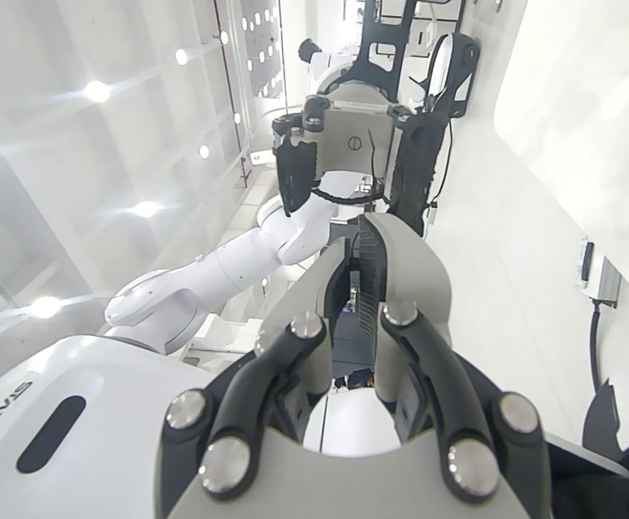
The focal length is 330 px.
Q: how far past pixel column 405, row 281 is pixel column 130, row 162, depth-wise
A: roughly 4.93 m
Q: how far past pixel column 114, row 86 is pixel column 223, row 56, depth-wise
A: roughly 1.97 m
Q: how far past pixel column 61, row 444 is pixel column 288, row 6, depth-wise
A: roughly 5.66 m
